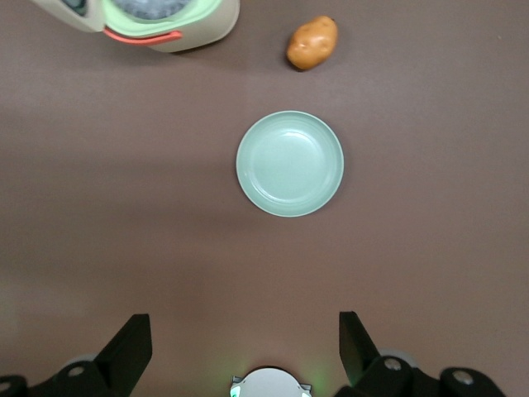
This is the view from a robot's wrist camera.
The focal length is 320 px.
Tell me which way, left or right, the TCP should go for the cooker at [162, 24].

left

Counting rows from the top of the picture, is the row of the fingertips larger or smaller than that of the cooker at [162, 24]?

larger

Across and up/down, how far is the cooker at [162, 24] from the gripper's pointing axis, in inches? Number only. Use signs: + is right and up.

-5.4, 10.0

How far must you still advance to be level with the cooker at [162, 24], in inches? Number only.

12.2

